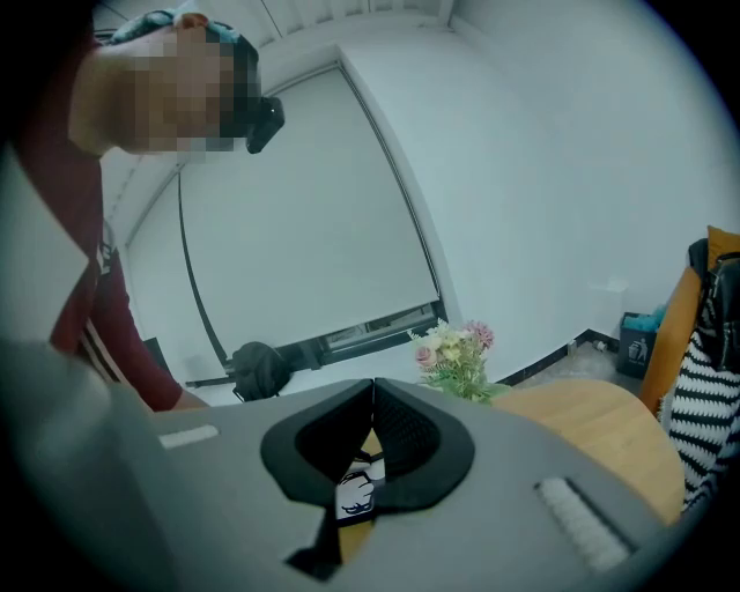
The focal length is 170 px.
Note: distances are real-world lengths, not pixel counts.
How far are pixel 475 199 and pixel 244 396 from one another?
1.661 m

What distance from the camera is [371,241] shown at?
3.047 feet

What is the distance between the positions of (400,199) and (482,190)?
42.2 centimetres

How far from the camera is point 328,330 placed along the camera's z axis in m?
1.027

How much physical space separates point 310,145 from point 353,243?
0.711 meters

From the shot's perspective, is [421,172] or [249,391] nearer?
[421,172]

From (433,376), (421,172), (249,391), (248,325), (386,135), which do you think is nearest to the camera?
(433,376)

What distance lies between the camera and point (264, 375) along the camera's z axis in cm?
89.3

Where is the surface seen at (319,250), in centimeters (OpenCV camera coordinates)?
(-29.7, -24.7, 95.6)

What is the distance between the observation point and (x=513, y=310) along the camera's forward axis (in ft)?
2.385

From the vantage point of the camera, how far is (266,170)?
900 millimetres

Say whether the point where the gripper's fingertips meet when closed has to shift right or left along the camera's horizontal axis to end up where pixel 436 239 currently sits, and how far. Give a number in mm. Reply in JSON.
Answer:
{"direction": "right", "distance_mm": 300}

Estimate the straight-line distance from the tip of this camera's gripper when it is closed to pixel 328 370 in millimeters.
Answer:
1086

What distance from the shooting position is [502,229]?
67.7cm

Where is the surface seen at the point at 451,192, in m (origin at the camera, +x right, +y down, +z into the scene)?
(0.354, -0.450, 0.674)

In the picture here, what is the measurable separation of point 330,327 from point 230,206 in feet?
3.632

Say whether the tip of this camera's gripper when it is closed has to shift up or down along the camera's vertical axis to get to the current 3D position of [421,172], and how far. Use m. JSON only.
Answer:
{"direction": "up", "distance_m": 0.591}

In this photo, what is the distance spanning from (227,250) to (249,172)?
56.1 centimetres

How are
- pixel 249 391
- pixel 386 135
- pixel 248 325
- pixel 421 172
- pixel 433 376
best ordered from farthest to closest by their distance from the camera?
pixel 248 325 → pixel 249 391 → pixel 386 135 → pixel 421 172 → pixel 433 376

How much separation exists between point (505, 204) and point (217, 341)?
7.021ft

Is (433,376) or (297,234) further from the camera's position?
(297,234)

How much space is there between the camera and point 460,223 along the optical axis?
0.693 m

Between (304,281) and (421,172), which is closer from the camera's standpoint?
(421,172)

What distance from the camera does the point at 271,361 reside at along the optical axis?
957 mm

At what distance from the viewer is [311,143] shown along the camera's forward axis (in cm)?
85.9

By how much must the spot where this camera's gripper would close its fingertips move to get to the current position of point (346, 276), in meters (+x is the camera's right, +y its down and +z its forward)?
(-0.137, -0.147, 0.862)

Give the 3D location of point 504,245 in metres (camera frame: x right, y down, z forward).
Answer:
(0.620, -0.224, 0.687)
